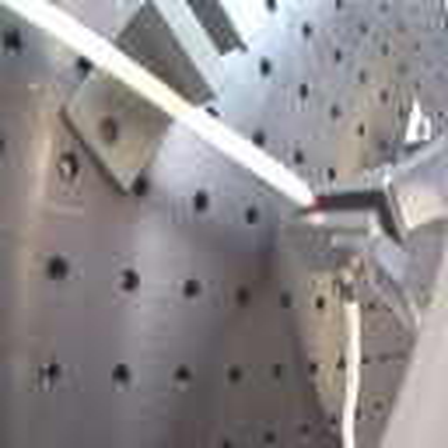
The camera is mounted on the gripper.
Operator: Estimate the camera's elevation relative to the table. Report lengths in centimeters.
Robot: Approximately 11.5 cm.
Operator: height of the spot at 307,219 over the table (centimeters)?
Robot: Approximately 2.8 cm.
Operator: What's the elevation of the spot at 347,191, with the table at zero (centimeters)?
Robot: Approximately 4.0 cm.
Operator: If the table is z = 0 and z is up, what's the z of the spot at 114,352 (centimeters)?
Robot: Approximately 0.0 cm.
